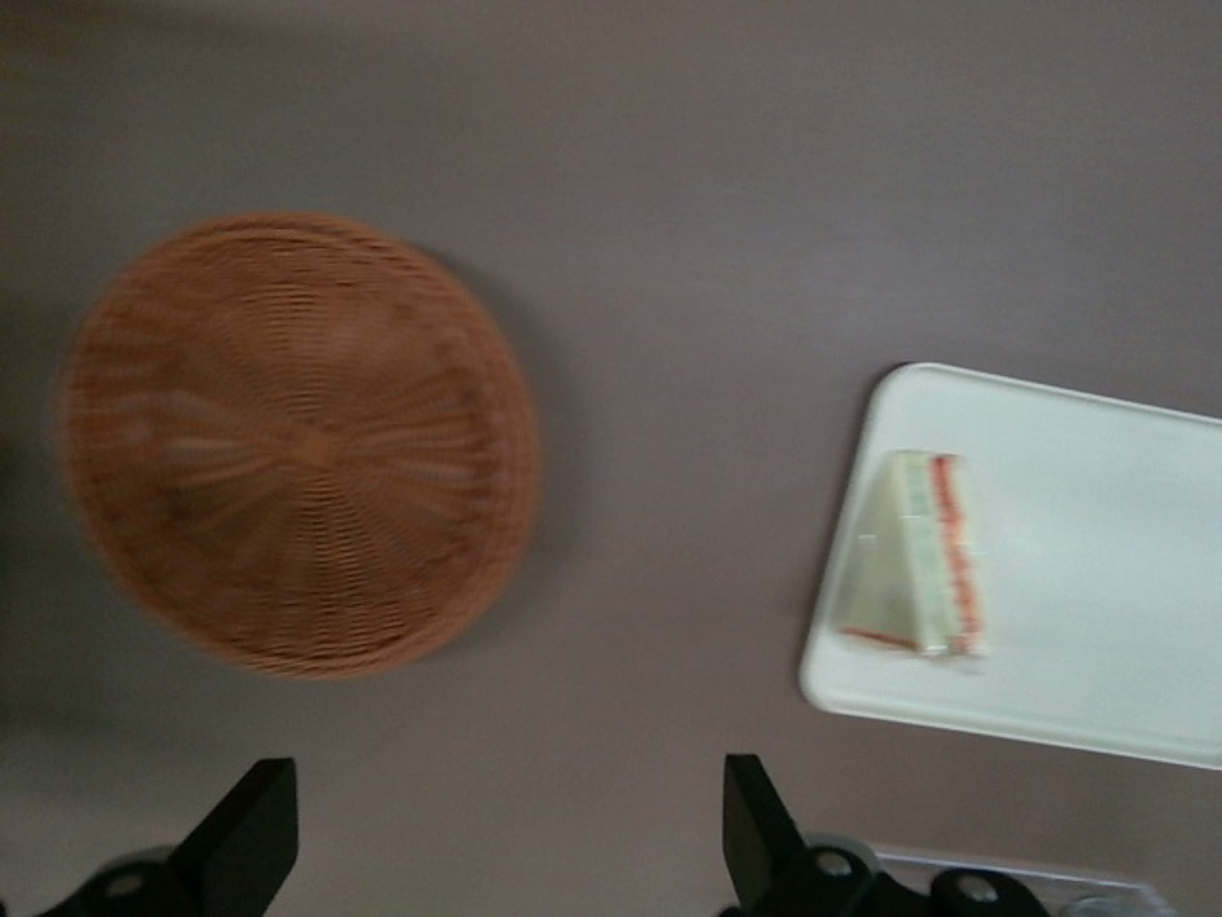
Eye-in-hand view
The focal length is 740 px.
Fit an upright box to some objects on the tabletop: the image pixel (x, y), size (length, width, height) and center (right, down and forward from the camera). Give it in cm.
round wicker basket: [300, 444], [28.4, 28.2, 4.7], [-19.4, -0.4, 47.9] cm

